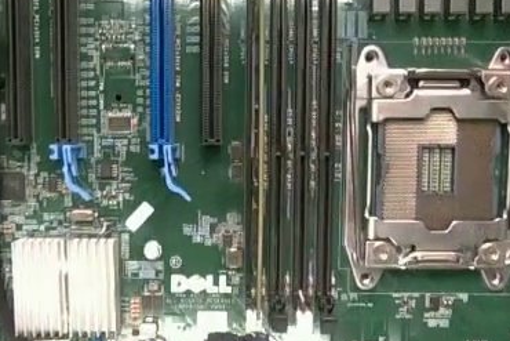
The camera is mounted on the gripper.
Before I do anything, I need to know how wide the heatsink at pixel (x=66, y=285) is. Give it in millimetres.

45 millimetres

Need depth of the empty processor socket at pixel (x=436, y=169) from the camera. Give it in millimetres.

231 millimetres

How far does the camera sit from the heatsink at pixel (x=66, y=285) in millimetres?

232 millimetres

